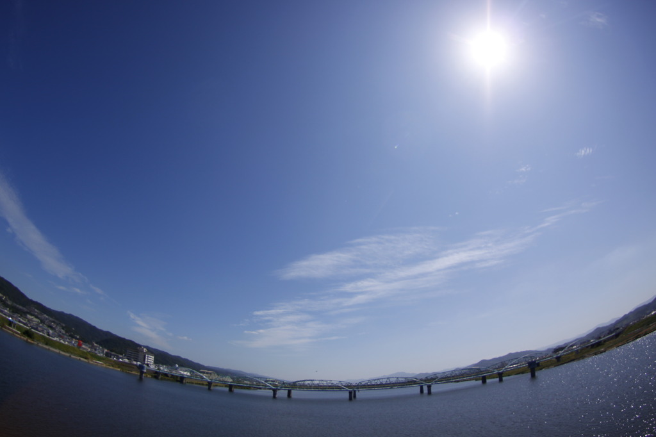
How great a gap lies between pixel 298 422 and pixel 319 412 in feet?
69.8

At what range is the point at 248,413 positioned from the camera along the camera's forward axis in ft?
193

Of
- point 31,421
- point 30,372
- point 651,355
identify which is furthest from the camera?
point 651,355

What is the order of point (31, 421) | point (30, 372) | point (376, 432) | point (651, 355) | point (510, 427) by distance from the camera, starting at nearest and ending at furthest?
point (31, 421), point (510, 427), point (376, 432), point (30, 372), point (651, 355)

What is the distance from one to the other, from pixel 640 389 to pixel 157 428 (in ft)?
190

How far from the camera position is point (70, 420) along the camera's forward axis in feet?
93.9

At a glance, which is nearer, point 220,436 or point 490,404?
point 220,436

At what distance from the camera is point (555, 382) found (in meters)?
61.5

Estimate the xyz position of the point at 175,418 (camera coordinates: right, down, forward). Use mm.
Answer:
(-21399, 28157, 40531)

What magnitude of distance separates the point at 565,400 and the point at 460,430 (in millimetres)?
18939

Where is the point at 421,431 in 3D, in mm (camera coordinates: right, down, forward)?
(11715, 26771, 36219)

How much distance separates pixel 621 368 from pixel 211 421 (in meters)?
75.1

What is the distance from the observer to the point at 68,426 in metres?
26.6

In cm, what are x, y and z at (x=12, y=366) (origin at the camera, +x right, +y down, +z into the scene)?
(-5358, 2508, 4894)

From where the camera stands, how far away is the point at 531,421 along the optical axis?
32750 mm

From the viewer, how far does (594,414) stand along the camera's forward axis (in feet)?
97.3

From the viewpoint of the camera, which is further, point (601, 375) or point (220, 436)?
point (601, 375)

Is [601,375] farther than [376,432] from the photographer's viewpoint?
Yes

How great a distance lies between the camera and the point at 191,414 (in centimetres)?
4684

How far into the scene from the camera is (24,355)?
6644 centimetres

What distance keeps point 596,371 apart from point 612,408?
42553 millimetres

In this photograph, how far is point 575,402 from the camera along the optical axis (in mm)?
37906

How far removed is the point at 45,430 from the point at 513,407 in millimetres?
57137
